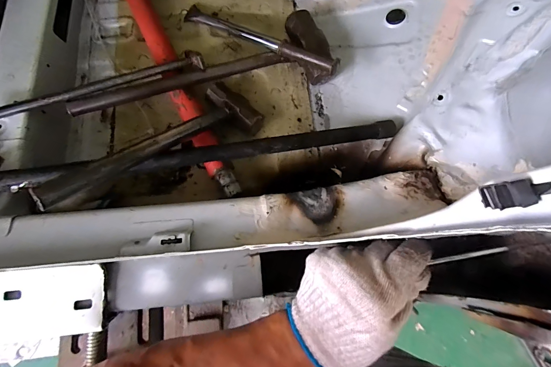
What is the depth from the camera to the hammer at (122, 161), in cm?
39.0
